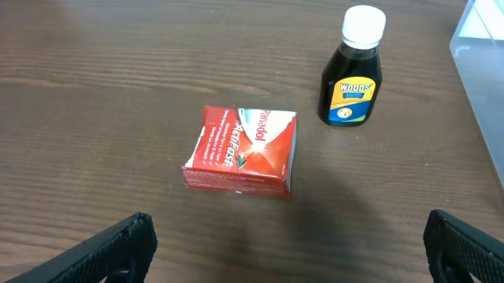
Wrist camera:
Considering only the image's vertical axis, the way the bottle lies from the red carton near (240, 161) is up.
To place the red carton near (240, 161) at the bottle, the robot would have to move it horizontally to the right in the image.
